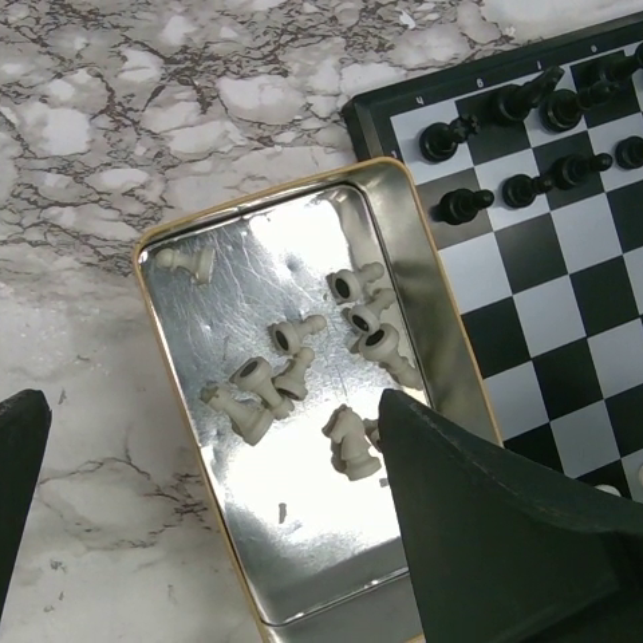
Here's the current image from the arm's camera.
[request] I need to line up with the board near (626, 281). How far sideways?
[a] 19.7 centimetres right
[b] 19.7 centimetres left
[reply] a
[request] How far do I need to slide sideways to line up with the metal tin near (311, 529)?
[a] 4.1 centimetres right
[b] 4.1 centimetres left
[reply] a
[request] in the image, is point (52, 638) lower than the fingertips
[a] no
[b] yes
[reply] b
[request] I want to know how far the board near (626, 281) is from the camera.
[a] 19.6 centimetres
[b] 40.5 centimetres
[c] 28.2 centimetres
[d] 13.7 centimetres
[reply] c
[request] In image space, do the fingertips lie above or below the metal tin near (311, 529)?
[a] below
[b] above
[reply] b
